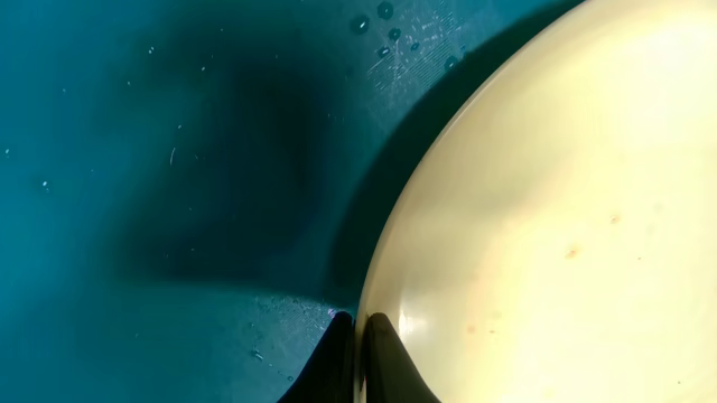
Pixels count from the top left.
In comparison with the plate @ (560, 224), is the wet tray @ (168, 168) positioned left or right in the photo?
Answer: left
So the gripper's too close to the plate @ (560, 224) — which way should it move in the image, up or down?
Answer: down
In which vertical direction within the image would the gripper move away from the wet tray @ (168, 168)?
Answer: down
